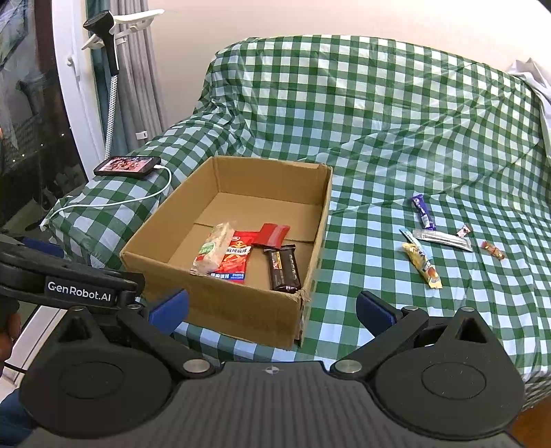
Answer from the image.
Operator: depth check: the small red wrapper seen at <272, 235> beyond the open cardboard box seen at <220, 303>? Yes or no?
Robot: Yes
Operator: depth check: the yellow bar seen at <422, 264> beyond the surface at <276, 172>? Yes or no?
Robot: No
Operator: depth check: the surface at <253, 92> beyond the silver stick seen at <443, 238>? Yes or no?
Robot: Yes
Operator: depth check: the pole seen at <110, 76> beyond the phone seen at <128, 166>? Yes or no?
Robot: Yes
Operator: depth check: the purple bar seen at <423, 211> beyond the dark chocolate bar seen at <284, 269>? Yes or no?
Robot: Yes
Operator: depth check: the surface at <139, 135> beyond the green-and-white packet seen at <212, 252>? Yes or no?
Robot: Yes
